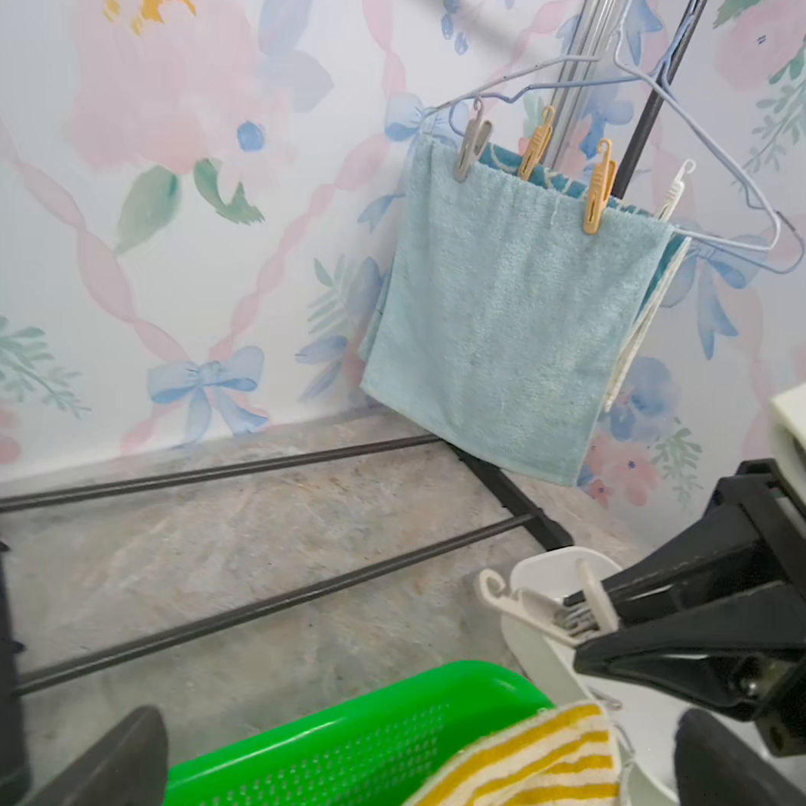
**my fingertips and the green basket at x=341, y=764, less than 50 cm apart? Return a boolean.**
True

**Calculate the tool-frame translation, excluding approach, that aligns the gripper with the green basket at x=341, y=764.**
5.7 cm left, 23.9 cm down

